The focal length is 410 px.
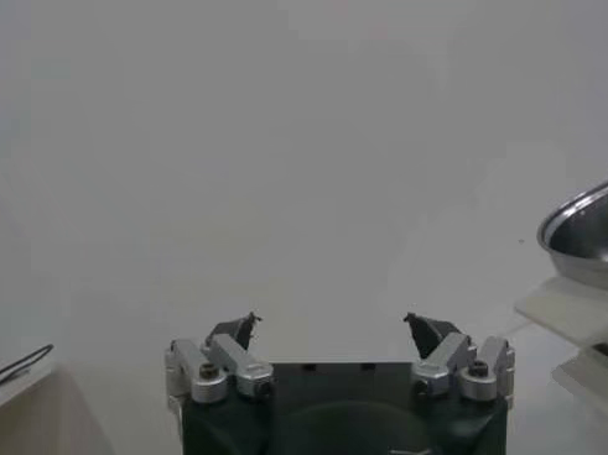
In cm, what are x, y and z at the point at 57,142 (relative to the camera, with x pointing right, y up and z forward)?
(-36.6, 12.6, 60.7)

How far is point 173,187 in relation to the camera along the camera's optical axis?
0.612 metres

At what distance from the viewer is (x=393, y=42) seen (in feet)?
1.931

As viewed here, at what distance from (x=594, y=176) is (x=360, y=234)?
0.367 metres

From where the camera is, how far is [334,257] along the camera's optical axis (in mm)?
623

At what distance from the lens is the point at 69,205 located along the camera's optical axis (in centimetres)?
61.6

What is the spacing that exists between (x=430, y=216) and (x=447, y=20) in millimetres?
286

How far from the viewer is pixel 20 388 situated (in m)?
0.600

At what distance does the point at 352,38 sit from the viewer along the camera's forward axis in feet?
1.934

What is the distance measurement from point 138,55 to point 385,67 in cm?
36.2

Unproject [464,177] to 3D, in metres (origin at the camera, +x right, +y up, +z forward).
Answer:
(0.242, 0.075, 0.608)

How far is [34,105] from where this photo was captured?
602 millimetres

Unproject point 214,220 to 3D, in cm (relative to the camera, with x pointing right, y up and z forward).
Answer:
(-13.4, 1.0, 61.7)

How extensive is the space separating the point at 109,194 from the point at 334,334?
1.325ft

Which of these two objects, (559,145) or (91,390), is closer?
(559,145)

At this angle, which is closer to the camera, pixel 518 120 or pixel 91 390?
pixel 518 120

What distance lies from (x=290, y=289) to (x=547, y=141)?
448 mm

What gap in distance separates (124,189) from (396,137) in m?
0.414

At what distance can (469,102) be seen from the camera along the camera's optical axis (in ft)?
1.954

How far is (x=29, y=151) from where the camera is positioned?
1.997 ft
